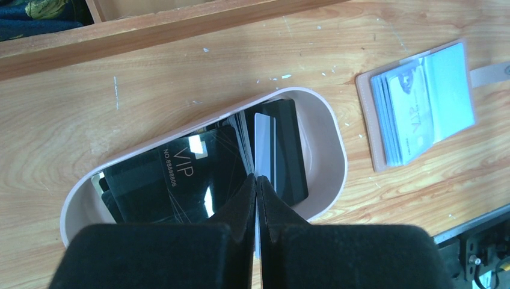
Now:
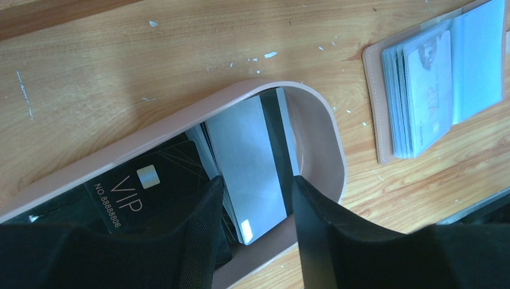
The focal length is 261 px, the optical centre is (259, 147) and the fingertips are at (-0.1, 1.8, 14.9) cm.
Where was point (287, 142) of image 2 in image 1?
[299, 138]
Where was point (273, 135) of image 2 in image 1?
[289, 131]
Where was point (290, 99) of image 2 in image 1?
[301, 108]
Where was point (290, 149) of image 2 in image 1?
[302, 147]
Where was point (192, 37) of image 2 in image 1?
[231, 60]
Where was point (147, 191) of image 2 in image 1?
[197, 161]
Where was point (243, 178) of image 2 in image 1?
[267, 162]
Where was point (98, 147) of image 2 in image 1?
[158, 134]
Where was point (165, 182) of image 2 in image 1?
[211, 156]
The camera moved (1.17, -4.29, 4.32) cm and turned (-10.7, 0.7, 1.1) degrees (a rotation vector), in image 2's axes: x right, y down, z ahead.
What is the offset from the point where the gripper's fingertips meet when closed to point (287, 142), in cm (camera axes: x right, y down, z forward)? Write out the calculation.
Same point in image 1: (299, 138)
Lens distortion: small
Corrected for the turn = (299, 138) rotated by (10.7, -0.7, -1.1) degrees = (296, 88)
Shift in y = 88 - 142 = -54 px
Pixels from centre = 88 - 147 = -59 px
Depth = (focal length * move down - pixels from centre * move ahead) / shift = (261 * (-4.29) - (-59) * 4.32) / (-54) = (-1119.69 - (-254.88)) / (-54) = -864.81 / (-54) = 16.0 cm
Right of the camera = (x - centre x) * depth / focal length = (287 - 259) * 16.0 / 261 = 1.7 cm
Down from the camera = (y - centre y) * depth / focal length = (142 - 147) * 16.0 / 261 = -0.3 cm
Offset = (right, down, depth) - fingertips = (1.7, -0.3, 16.0) - (-0.1, 1.8, 14.9) = (1.8, -2.1, 1.1) cm
Between the fingers? no
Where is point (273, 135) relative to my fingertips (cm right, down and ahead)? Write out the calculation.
Same point in image 1: (289, 131)
Lens distortion: small
Corrected for the turn = (289, 131) rotated by (10.7, -0.7, -1.1) degrees = (286, 80)
Shift in y = 80 - 135 = -55 px
Pixels from centre = 80 - 147 = -67 px
Depth = (focal length * move down - pixels from centre * move ahead) / shift = (261 * (-4.29) - (-67) * 4.32) / (-55) = (-1119.69 - (-289.44)) / (-55) = -830.25 / (-55) = 15.1 cm
Right of the camera = (x - centre x) * depth / focal length = (273 - 259) * 15.1 / 261 = 0.8 cm
Down from the camera = (y - centre y) * depth / focal length = (135 - 147) * 15.1 / 261 = -0.7 cm
Offset = (right, down, depth) - fingertips = (0.8, -0.7, 15.1) - (-0.1, 1.8, 14.9) = (0.9, -2.5, 0.2) cm
Between the fingers? no
